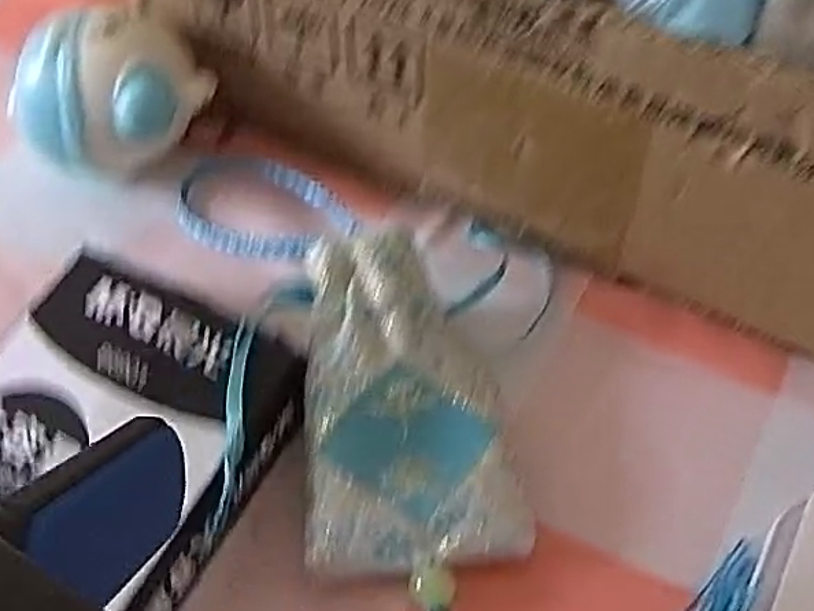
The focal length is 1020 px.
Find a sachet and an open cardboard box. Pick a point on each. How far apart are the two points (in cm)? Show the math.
Sachet: at (407, 424), depth ≈ 21.1 cm
Open cardboard box: at (688, 150), depth ≈ 21.9 cm
Offset across the image ≈ 8.4 cm
Depth offset = 21.9 - 21.1 = 0.8 cm
Distance = sqrt(offset across the image^2 + depth offset^2) = sqrt(8.4^2 + 0.8^2) = 8.4 cm
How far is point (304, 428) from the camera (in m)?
0.222
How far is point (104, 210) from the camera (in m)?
0.262
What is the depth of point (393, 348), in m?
0.216
